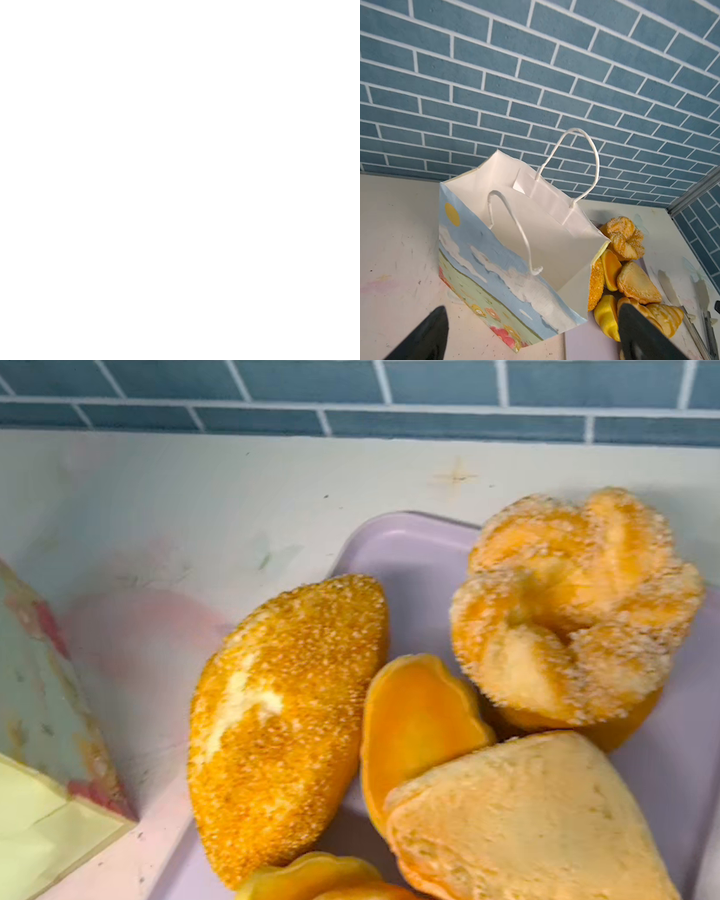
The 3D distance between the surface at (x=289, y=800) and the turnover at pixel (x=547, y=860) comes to 12.7 cm.
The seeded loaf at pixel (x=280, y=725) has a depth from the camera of 29.6 cm.
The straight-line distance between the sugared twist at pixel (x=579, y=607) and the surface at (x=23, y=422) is 58.5 cm.
